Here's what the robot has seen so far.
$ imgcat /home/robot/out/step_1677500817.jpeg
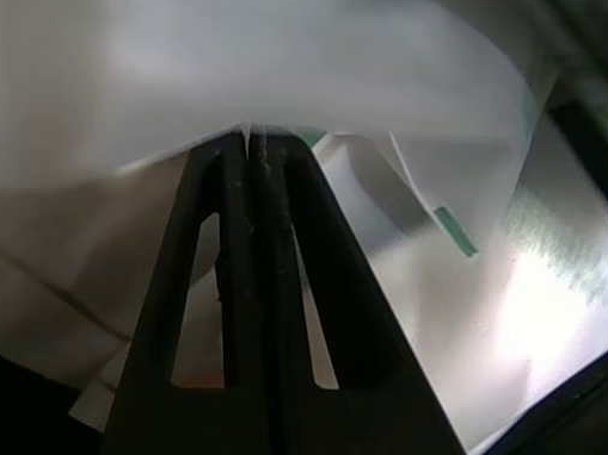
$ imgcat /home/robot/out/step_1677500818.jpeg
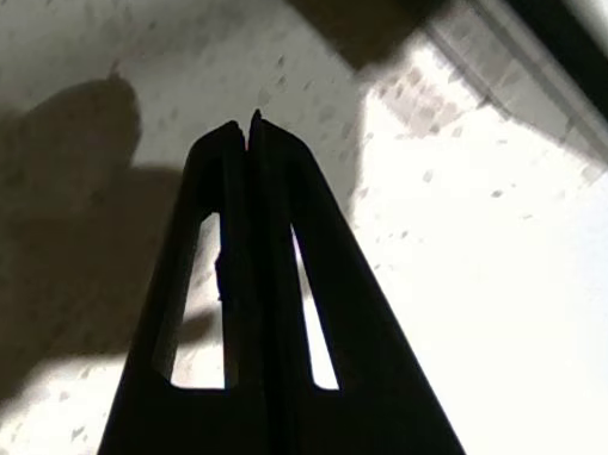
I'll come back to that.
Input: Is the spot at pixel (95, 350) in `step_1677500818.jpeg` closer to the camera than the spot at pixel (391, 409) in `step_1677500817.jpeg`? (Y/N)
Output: N
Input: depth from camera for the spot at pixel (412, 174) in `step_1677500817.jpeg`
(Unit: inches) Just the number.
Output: 5.0
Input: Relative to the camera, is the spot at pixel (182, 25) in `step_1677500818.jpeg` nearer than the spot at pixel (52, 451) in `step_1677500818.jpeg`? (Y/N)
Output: Y
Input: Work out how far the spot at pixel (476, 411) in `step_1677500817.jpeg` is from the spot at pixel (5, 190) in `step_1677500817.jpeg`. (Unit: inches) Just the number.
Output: 3.6
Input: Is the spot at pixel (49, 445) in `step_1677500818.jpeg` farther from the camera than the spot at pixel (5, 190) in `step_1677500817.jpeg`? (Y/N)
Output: Y
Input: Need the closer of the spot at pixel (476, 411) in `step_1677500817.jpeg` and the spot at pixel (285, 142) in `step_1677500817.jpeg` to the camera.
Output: spot at pixel (285, 142) in `step_1677500817.jpeg`
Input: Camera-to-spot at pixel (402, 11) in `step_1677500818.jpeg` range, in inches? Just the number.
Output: 7.7
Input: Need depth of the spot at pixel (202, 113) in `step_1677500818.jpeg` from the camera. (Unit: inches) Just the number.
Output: 7.5
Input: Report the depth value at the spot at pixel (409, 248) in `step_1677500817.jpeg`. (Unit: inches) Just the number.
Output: 5.4
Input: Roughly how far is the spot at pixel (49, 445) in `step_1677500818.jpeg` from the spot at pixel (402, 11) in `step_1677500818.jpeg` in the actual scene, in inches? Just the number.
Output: 6.0
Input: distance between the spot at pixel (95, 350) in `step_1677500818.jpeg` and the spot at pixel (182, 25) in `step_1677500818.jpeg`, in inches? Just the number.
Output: 3.5
